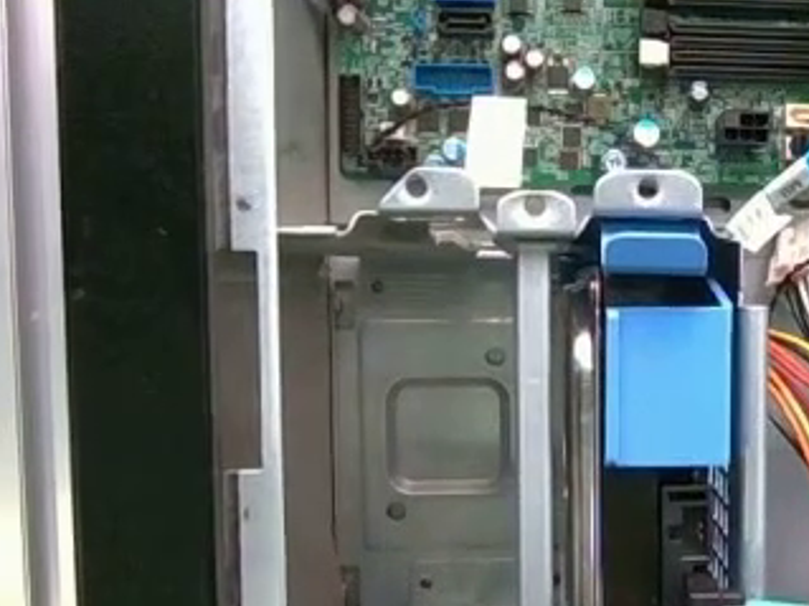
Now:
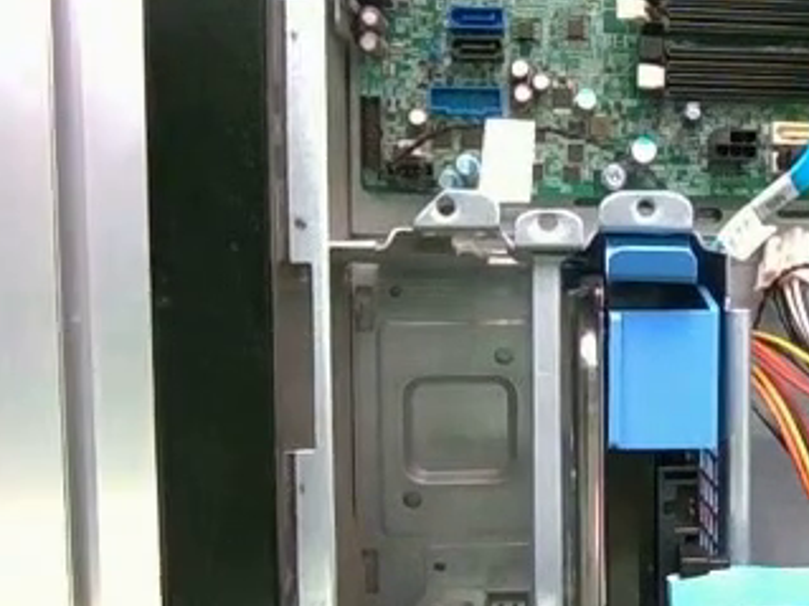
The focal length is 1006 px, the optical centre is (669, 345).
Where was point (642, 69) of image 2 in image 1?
[645, 45]
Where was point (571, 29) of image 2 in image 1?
[568, 2]
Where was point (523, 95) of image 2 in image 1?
[516, 73]
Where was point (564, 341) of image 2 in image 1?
[554, 340]
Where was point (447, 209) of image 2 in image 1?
[417, 189]
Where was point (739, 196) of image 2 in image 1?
[750, 184]
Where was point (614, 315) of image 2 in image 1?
[612, 312]
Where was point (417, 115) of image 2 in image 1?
[400, 95]
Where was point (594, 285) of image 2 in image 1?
[590, 278]
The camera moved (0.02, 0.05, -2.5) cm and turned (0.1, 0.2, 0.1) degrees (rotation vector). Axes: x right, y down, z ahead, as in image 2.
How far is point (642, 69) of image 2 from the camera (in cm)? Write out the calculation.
Same point in image 1: (645, 45)
Lens distortion: small
With the camera's turn undone = (645, 45) rotated by (-0.1, -0.2, -0.1) degrees = (641, 47)
Shift in y = 47 - 69 = -22 px
Pixels from centre = 47 - 345 = -298 px
Depth = (focal length · move down - pixels from centre · move ahead) / shift = (1006 · 0.05 - (-298) · (-2.5)) / (-22) = (50.3 - 745) / (-22) = -694.7 / (-22) = 31.6 cm
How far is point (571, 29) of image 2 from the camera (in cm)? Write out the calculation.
Same point in image 1: (568, 2)
Lens distortion: small
With the camera's turn undone = (568, 2) rotated by (-0.1, -0.2, -0.1) degrees = (564, 4)
Shift in y = 4 - 29 = -25 px
Pixels from centre = 4 - 345 = -341 px
Depth = (focal length · move down - pixels from centre · move ahead) / shift = (1006 · 0.05 - (-341) · (-2.5)) / (-25) = (50.3 - 852.5) / (-25) = -802.2 / (-25) = 32.1 cm
